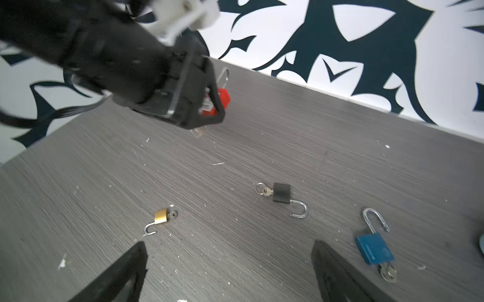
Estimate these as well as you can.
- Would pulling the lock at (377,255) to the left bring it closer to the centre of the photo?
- Yes.
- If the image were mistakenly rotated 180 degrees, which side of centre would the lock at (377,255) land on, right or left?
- Left.
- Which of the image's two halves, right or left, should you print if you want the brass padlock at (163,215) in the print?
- Left.
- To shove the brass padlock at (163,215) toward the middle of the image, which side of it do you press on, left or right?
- Left.
